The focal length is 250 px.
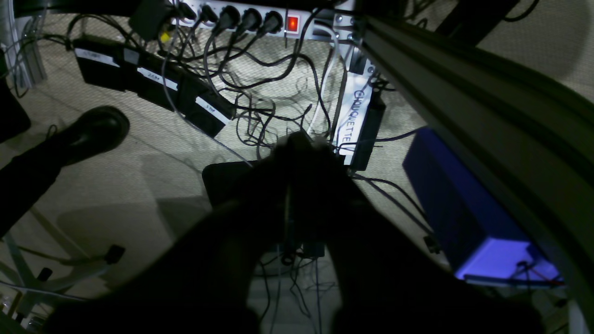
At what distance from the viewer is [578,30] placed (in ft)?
1.81

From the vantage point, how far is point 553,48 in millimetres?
579

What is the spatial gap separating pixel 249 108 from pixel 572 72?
0.81 m

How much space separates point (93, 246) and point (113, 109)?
2.393 feet

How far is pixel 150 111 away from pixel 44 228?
2.635 feet

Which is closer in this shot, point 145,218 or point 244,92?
point 244,92

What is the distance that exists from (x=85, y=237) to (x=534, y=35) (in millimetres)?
1621

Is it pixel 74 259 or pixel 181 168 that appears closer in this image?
pixel 181 168

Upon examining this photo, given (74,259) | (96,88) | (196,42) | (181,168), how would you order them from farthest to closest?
(74,259)
(181,168)
(96,88)
(196,42)

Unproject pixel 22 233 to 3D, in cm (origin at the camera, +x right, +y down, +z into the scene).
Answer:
(-116.6, 26.7, 103.1)

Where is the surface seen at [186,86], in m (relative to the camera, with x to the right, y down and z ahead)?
(-0.270, -0.196, 0.589)

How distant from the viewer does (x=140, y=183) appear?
0.86 metres

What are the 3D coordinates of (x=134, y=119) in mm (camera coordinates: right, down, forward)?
(-478, -145, 719)

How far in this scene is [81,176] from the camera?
845 millimetres

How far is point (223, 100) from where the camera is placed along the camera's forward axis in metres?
0.62

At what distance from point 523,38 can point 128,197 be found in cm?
124.8

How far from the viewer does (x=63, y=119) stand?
0.72 meters

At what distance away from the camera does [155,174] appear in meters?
0.84

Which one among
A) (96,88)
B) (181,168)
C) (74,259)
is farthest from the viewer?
(74,259)

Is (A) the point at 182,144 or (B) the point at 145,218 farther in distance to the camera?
(B) the point at 145,218

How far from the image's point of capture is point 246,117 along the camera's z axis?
68.6cm

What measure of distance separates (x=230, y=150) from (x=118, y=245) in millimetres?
742

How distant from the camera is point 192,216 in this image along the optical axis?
949 millimetres
